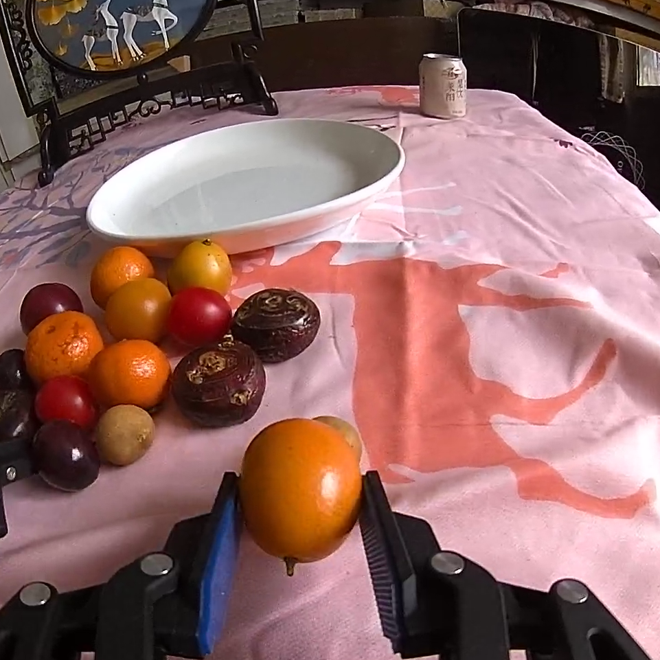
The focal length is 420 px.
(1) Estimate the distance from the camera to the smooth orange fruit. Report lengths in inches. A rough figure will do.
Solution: 4
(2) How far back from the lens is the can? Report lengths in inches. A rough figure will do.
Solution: 17
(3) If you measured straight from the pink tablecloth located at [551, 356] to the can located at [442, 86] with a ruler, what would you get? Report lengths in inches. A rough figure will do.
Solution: 18
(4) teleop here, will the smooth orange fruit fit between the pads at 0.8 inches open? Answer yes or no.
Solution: no
